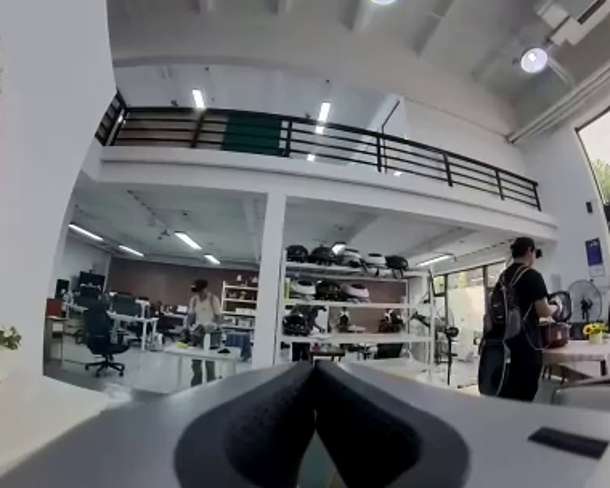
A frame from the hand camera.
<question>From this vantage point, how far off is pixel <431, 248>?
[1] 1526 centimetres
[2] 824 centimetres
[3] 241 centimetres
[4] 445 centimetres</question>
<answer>4</answer>
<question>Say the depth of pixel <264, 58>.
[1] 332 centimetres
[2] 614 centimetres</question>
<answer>1</answer>
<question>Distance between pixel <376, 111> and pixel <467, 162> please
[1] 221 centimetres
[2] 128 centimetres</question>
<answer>1</answer>
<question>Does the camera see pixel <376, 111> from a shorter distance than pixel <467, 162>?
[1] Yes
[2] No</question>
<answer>2</answer>
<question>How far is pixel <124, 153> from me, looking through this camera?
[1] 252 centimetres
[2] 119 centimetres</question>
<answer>1</answer>
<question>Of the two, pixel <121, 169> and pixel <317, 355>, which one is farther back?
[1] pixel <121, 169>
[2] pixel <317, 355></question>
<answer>2</answer>
